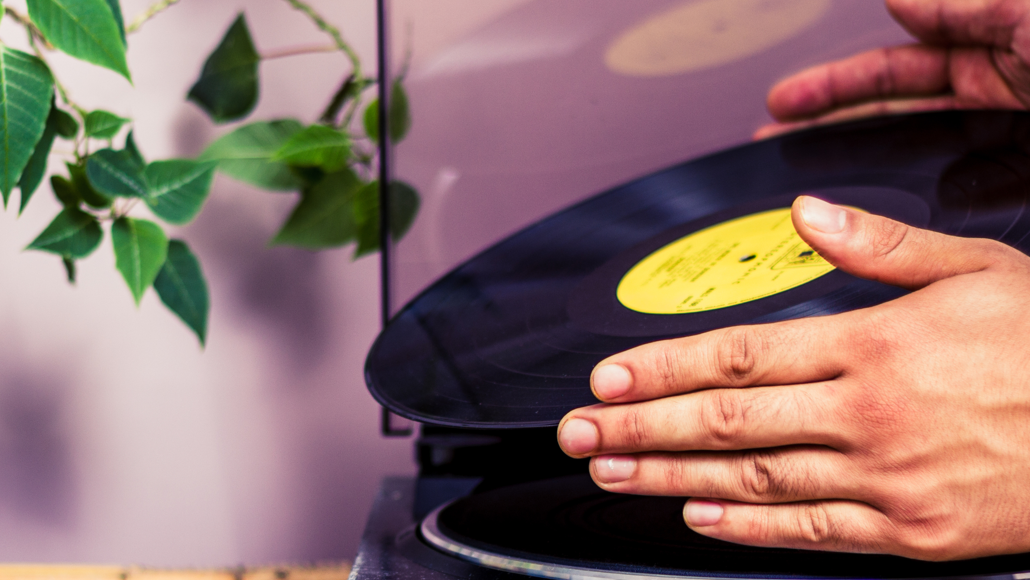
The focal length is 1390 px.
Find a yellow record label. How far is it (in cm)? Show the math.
Location: (723, 266)
Endpoints: (616, 293), (808, 245)
Apparent size = √((808 − 616)² + (293 − 245)²) = 198 px
Actual size ≈ 8.0 cm
Distance from the camera = focal length × actual size / apparent size = 1390 × 8.0 / 198 = 56.2 cm
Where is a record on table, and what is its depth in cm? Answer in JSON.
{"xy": [753, 571], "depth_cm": 46.5}
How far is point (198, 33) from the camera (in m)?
0.783
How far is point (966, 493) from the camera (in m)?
0.451
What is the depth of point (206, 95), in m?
0.754
